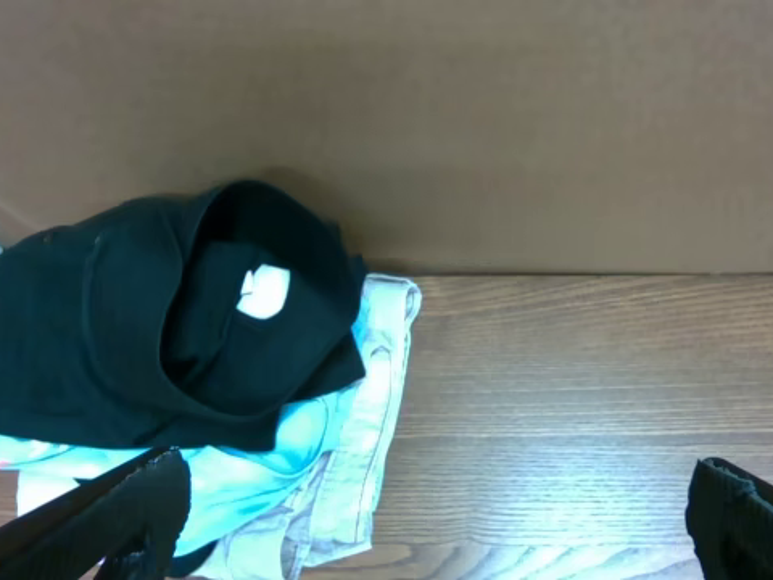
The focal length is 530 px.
Of the light blue garment at 272,459 and the beige garment at 380,387, the fingertips are closer to the light blue garment.
The black shirt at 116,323 lies ahead of the gripper tips, along the gripper axis, by 0.164 m.
To be level with the white tag, the gripper must still advance 0.196 m.
